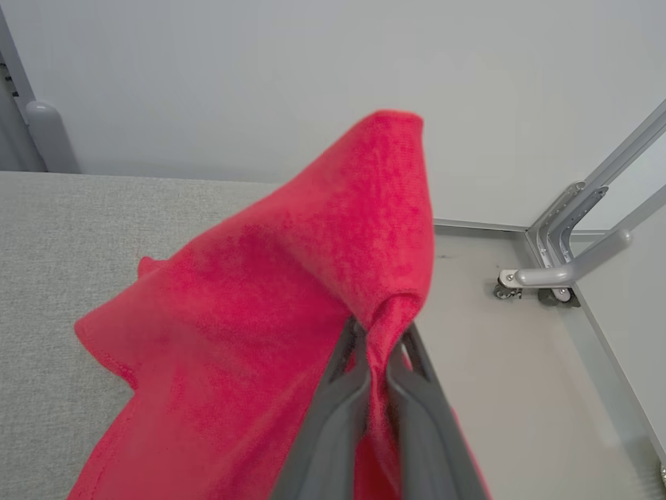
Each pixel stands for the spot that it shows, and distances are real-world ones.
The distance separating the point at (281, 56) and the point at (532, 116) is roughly 428 mm.
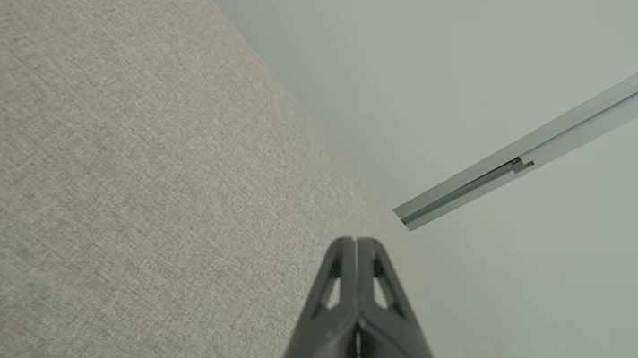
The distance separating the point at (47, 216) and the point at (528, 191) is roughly 736 mm.
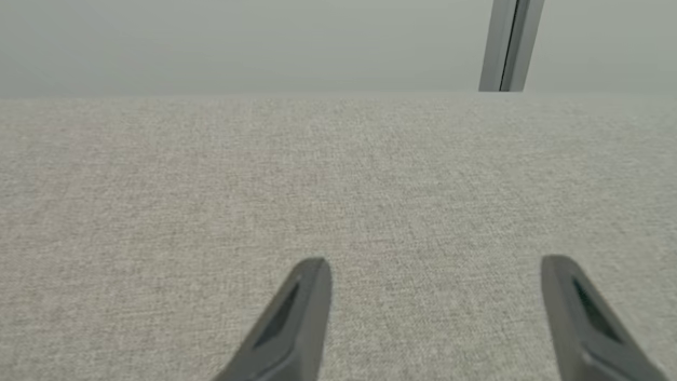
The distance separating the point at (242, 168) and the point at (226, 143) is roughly 31 mm.
